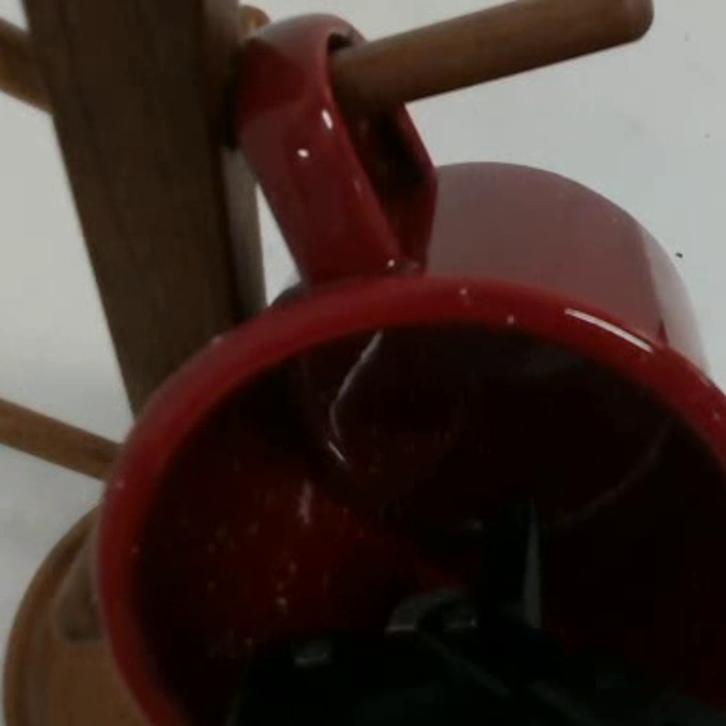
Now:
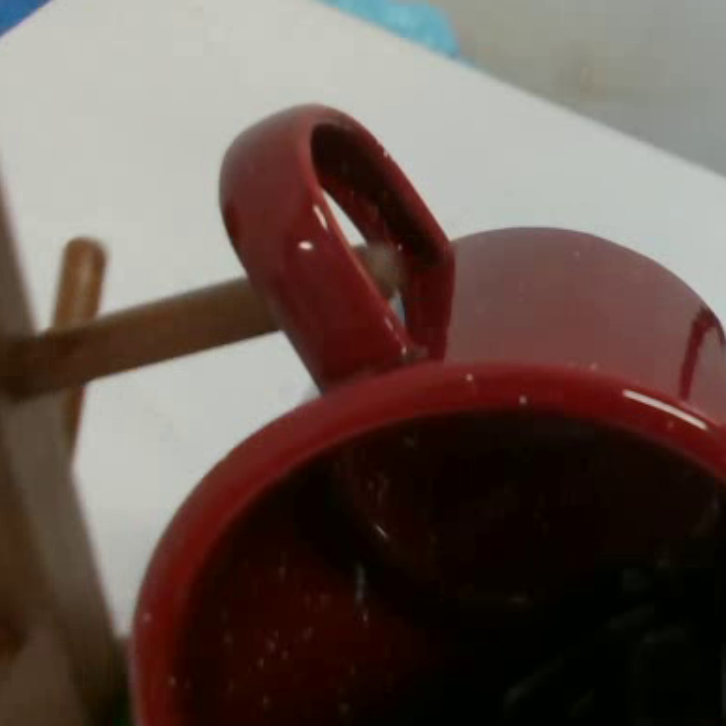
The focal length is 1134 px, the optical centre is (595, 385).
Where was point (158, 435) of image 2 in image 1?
hidden
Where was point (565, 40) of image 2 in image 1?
out of view
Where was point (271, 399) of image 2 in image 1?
hidden
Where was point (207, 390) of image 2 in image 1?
hidden
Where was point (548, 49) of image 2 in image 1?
out of view
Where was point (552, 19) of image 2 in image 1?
out of view
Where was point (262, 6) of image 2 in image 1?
out of view
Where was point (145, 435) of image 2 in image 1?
hidden
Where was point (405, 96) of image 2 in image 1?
out of view
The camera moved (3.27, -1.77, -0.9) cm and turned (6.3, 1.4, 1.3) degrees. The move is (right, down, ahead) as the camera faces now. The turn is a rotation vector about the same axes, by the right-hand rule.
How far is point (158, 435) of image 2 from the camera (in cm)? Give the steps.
Same point in image 1: hidden, so can't triangulate
Depth ≈ 48.5 cm
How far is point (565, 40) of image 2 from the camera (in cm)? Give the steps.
Same point in image 1: out of view, so can't triangulate
Depth ≈ 108.0 cm
